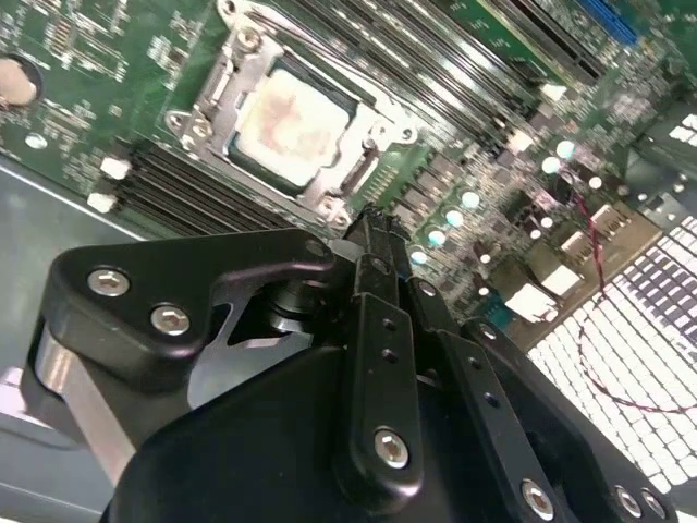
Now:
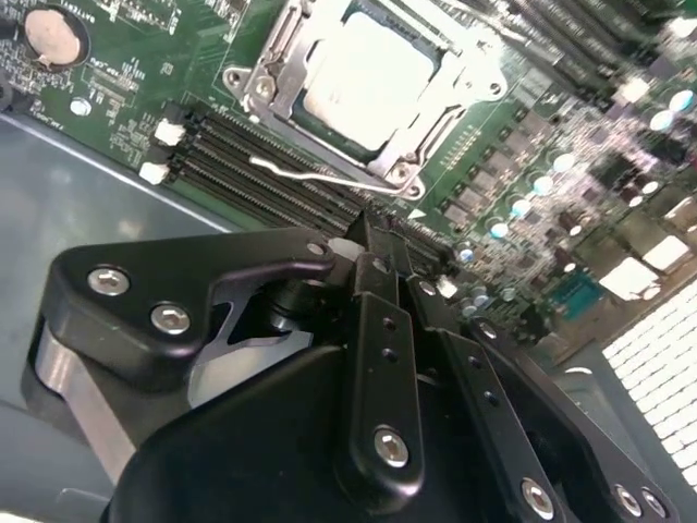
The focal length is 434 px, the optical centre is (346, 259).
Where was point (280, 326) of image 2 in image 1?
on the gripper
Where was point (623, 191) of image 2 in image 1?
[524, 224]
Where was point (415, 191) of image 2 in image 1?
[342, 221]
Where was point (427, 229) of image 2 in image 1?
hidden
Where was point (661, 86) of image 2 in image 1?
[550, 135]
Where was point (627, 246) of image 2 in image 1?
[530, 273]
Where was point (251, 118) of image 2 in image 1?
[190, 155]
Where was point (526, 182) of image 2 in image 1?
[441, 215]
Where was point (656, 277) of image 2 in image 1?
[553, 302]
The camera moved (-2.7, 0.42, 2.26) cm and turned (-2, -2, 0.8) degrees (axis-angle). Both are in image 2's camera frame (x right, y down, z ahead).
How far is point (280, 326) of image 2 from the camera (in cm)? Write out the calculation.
Same point in image 1: it moves with the camera, so can't triangulate
Depth by eye: about 10.7 cm
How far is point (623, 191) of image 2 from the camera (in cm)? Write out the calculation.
Same point in image 1: (524, 224)
Lens distortion: small
With the camera's turn undone = (524, 224) rotated by (2, 2, -0.8) degrees = (542, 205)
Disparity in x = 542 - 623 = -81 px
Pixels from centre = 542 - 346 = 196 px
Depth = (focal length * move right - pixels from centre * move ahead) / disparity = (434 * (-2.7) - 196 * 2.26) / (-81) = (-1171.8 - 442.96) / (-81) = -1614.76 / (-81) = 19.9 cm
